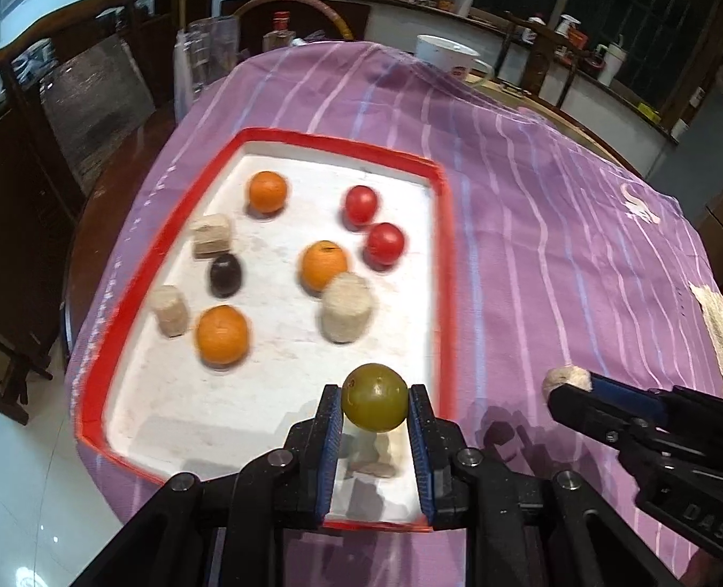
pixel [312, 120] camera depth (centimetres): 31.8
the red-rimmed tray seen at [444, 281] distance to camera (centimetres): 22.4
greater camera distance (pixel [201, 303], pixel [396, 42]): pixel [396, 42]
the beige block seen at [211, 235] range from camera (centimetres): 21.2
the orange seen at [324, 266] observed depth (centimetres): 20.5
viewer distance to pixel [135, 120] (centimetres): 49.3
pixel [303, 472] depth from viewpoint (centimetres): 7.3
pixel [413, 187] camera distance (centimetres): 30.8
